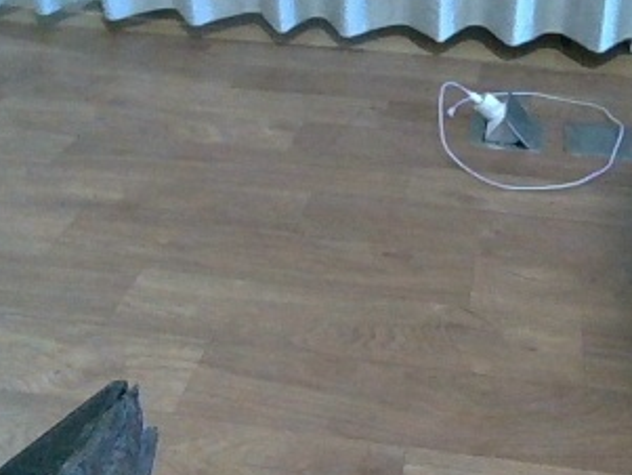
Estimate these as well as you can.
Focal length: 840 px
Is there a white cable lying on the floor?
Yes, a white cable lies in a loop on the floor.
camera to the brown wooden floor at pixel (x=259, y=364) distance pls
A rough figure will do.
Looks like 0.93 m.
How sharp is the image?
Slightly blurry and grainy
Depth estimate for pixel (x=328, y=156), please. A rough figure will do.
About 1.32 m.
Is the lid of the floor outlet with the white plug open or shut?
The lid is open, tilted up from the floor.
